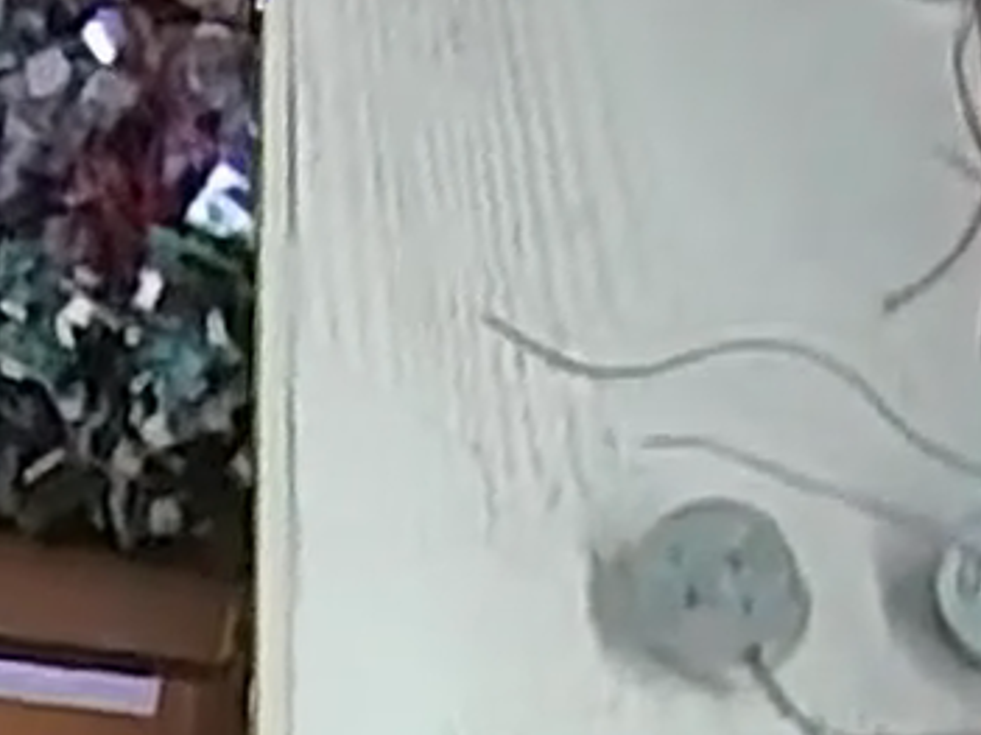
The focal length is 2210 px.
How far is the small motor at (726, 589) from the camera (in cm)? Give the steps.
Edge pixels: (624, 594), (808, 594)
Real size ~ 2.7 cm
Apparent size = 808 - 624 = 184 px
Distance from the camera = focal length * real size / apparent size = 2210 * 2.7 / 184 = 32.4 cm
